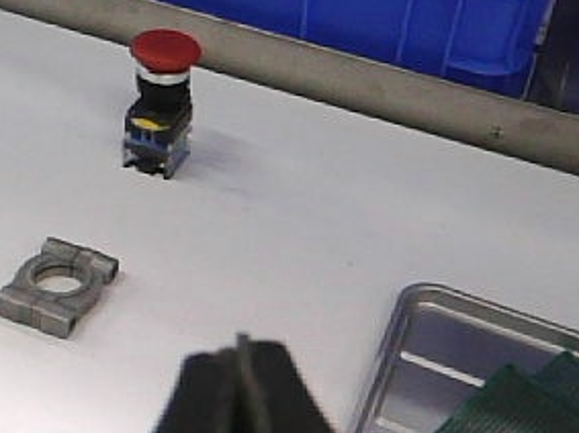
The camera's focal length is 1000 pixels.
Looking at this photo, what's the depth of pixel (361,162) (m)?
about 0.595 m

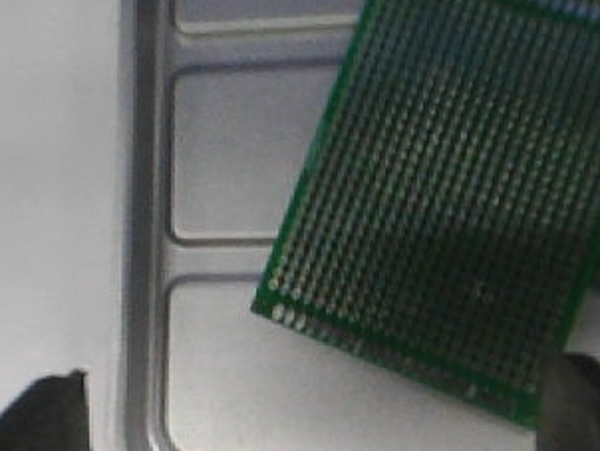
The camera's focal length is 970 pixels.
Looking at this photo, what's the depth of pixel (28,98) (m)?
about 0.216 m

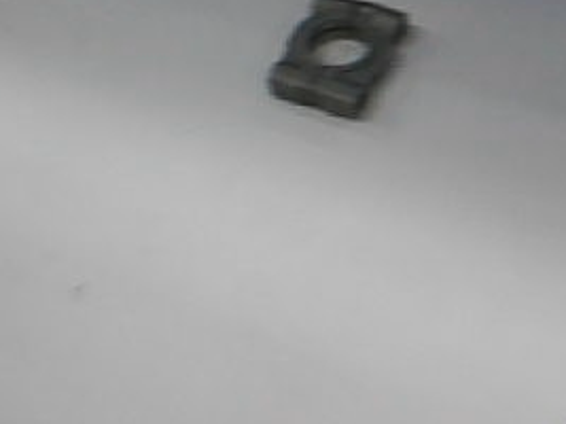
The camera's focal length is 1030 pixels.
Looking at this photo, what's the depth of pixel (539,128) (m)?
about 0.378 m

